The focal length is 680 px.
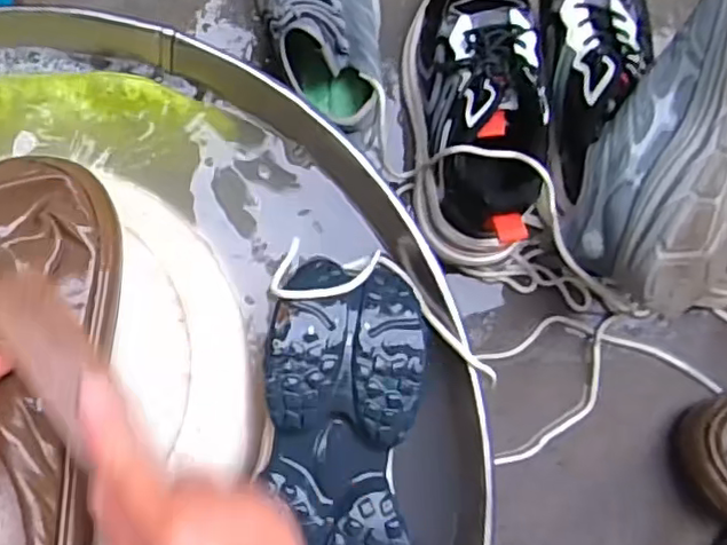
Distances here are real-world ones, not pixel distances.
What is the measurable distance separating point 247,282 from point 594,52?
0.351 m

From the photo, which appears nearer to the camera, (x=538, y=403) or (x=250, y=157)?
(x=250, y=157)

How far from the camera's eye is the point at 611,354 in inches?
24.90

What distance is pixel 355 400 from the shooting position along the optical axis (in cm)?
43.3

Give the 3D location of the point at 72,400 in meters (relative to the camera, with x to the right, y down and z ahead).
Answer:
(-0.152, 0.067, 0.338)

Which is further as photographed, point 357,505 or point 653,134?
point 653,134

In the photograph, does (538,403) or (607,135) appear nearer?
(607,135)

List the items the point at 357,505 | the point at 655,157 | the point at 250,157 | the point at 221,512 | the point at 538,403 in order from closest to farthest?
the point at 221,512
the point at 357,505
the point at 250,157
the point at 655,157
the point at 538,403

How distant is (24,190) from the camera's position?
0.388 meters

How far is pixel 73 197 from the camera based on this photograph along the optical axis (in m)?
0.397

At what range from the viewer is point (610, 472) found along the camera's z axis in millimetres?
634

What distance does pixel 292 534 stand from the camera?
0.348 m

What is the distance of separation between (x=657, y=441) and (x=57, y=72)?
1.906 ft

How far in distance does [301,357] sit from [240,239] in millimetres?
95

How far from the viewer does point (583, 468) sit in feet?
2.063

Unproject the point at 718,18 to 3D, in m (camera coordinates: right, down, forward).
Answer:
(0.255, -0.187, 0.541)

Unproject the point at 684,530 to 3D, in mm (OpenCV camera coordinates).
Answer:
(266, 219, 645)

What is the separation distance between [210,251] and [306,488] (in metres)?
0.165

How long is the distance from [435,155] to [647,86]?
162 mm

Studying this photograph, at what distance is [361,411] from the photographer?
43.3cm

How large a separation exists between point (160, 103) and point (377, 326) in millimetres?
216

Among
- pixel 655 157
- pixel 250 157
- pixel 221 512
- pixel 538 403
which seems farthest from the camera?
pixel 538 403

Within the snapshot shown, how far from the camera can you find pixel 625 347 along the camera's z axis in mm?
637
